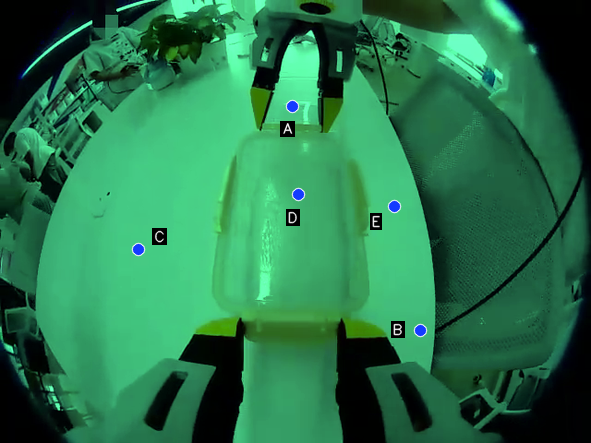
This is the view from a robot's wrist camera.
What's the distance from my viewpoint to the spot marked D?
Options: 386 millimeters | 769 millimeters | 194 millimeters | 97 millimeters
194 millimeters
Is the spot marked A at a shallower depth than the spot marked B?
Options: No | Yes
No
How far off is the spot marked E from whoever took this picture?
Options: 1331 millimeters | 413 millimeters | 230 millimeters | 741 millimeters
230 millimeters
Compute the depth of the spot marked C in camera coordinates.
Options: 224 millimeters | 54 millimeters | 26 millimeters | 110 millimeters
224 millimeters
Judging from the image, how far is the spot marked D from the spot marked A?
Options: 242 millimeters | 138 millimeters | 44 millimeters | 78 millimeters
242 millimeters
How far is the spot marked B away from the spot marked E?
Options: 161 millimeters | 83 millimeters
161 millimeters
